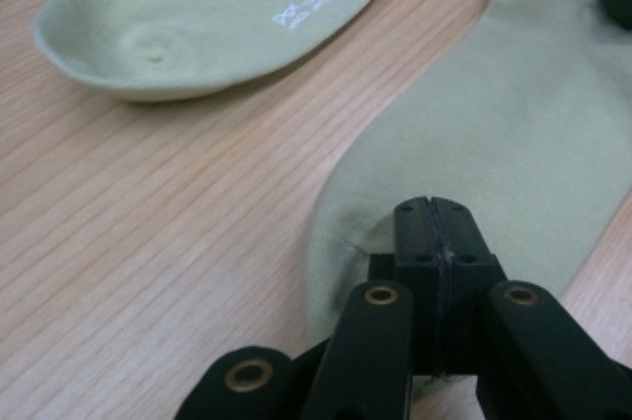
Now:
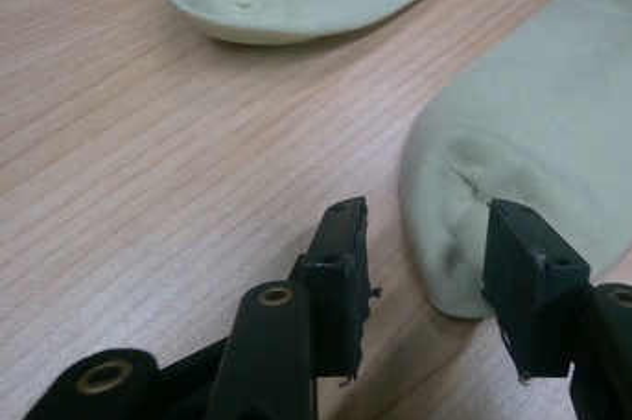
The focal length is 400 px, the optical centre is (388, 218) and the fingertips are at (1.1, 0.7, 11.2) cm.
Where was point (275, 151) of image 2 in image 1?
[195, 211]
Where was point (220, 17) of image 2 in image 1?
[124, 77]
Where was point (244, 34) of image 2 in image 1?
[149, 93]
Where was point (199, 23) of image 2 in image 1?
[99, 88]
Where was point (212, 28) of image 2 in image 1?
[114, 92]
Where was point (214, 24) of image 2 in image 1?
[113, 89]
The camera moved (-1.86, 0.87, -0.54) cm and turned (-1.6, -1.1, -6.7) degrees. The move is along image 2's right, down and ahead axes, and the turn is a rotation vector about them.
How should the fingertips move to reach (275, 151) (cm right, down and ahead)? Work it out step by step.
Same point in image 1: (195, 211)
Lens distortion: small
With the camera's turn undone = (195, 211) rotated by (1.6, 1.1, 6.7) degrees = (207, 178)
Parallax in x = 207 - 275 = -68 px
Pixels from centre = 207 - 388 = -181 px
Depth = (focal length * move right - pixels from centre * move ahead) / parallax = (400 * (-1.86) - (-181) * (-0.54)) / (-68) = (-744 - 97.74) / (-68) = -841.74 / (-68) = 12.4 cm
Right of the camera = (x - centre x) * depth / focal length = (275 - 388) * 12.4 / 400 = -3.5 cm
Down from the camera = (y - centre y) * depth / focal length = (151 - 218) * 12.4 / 400 = -2.1 cm
From the fingertips = (right, down, depth) - fingertips = (-3.5, -2.1, 12.4) - (1.1, 0.7, 11.2) = (-4.6, -2.8, 1.2) cm
Between the fingers? no
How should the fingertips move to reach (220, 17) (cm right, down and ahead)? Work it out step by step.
Same point in image 1: (124, 77)
Lens distortion: small
With the camera's turn undone = (124, 77) rotated by (1.6, 1.1, 6.7) degrees = (151, 37)
Parallax in x = 151 - 220 = -69 px
Pixels from centre = 151 - 388 = -237 px
Depth = (focal length * move right - pixels from centre * move ahead) / parallax = (400 * (-1.86) - (-237) * (-0.54)) / (-69) = (-744 - 127.98) / (-69) = -871.98 / (-69) = 12.6 cm
Right of the camera = (x - centre x) * depth / focal length = (220 - 388) * 12.6 / 400 = -5.3 cm
Down from the camera = (y - centre y) * depth / focal length = (17 - 218) * 12.6 / 400 = -6.3 cm
From the fingertips = (right, down, depth) - fingertips = (-5.3, -6.3, 12.6) - (1.1, 0.7, 11.2) = (-6.4, -7.0, 1.4) cm
Between the fingers? no
